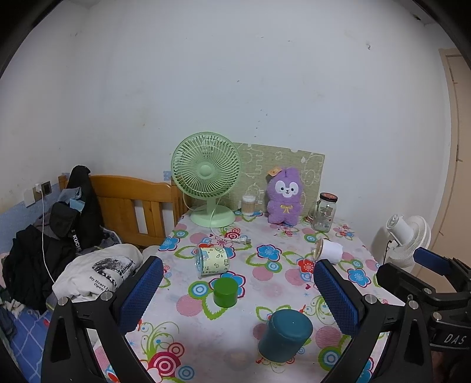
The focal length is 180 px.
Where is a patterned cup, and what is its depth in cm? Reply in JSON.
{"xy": [212, 262], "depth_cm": 39.3}
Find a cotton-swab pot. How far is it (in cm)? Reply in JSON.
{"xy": [249, 204], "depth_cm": 73.5}
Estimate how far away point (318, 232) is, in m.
0.65
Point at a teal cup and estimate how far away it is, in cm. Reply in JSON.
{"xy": [284, 335], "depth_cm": 18.2}
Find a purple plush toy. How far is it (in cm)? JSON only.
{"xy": [284, 195], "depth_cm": 66.3}
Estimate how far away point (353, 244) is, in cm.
56.6
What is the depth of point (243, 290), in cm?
38.3
